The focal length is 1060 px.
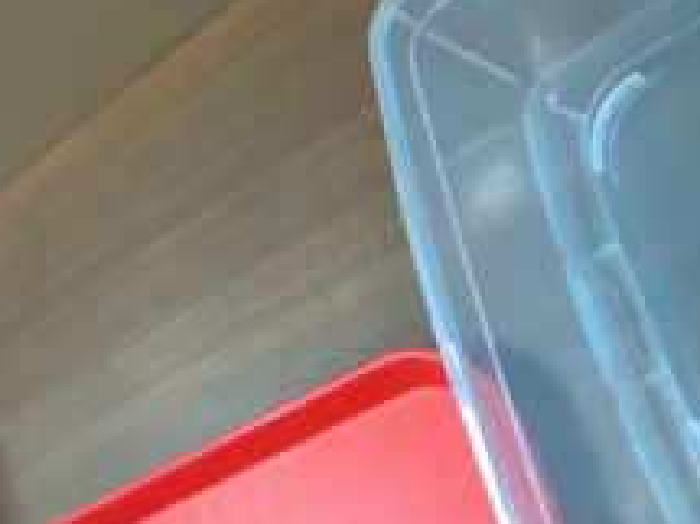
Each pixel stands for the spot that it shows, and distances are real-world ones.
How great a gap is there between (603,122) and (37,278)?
1.122ft

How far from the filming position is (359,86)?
463mm

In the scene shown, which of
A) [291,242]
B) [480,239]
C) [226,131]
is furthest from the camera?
[226,131]

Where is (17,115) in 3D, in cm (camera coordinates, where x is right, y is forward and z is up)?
(-18.1, 56.3, 8.0)

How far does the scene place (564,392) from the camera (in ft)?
1.06

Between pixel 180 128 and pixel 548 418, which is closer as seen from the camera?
pixel 548 418

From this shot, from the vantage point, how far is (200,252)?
510 millimetres

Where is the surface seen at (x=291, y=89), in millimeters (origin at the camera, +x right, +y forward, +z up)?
(-28, 488, 81)

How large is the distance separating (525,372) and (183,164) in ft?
0.89

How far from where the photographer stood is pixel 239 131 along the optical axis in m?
0.50

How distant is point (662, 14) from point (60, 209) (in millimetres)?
353

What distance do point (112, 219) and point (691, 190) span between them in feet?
1.01

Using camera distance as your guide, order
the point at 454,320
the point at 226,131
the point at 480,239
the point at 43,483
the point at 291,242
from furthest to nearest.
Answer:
the point at 43,483 → the point at 226,131 → the point at 291,242 → the point at 480,239 → the point at 454,320

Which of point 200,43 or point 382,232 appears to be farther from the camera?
point 200,43

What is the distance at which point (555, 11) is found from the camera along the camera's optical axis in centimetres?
35.0

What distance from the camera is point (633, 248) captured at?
37.1 centimetres

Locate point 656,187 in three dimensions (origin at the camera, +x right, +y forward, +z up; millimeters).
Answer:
(105, 369, 26)

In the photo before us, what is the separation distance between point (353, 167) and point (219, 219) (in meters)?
0.08

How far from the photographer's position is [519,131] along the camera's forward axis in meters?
0.38

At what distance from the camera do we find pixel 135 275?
0.54 m

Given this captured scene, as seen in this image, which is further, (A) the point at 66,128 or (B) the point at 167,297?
(A) the point at 66,128

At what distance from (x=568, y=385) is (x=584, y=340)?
1.05 inches

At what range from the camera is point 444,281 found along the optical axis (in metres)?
0.30
